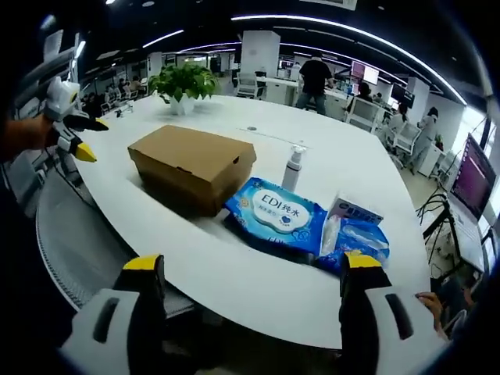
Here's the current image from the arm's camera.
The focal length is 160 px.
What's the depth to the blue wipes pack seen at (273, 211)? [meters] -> About 0.289 meters.
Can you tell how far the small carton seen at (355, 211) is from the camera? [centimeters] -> About 27.7 centimeters.
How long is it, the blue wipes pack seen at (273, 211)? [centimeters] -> About 17.5 centimeters.
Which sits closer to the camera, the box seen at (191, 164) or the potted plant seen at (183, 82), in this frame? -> The box.
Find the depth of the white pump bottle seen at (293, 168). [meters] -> About 0.316 meters.
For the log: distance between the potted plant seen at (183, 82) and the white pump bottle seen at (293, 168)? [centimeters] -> About 72.5 centimeters.
